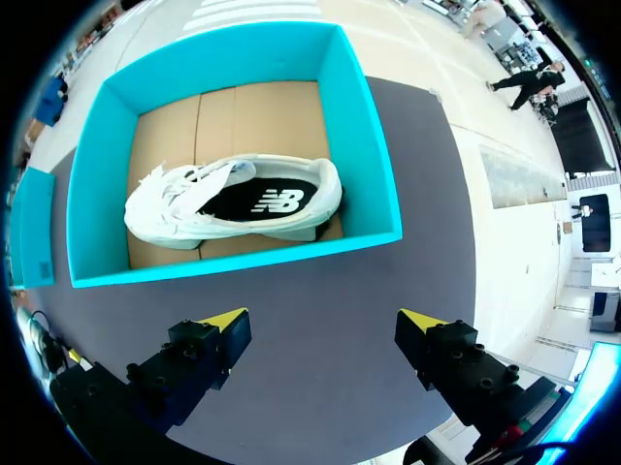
distance from camera to the white shoe at (234, 204) (centimetres) = 21.5
the point at (364, 165) or the point at (379, 395) in front = point at (364, 165)
farther from lens, the point at (296, 149) or the point at (381, 230) = point at (296, 149)
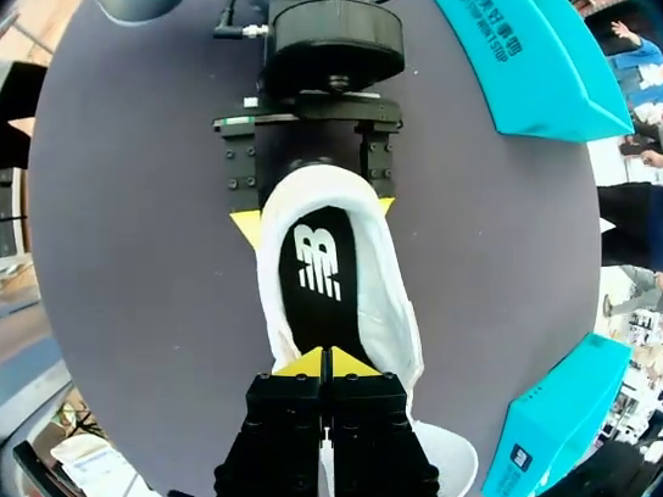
distance from camera to the black insole at (317, 272) (centimetres) = 18.5
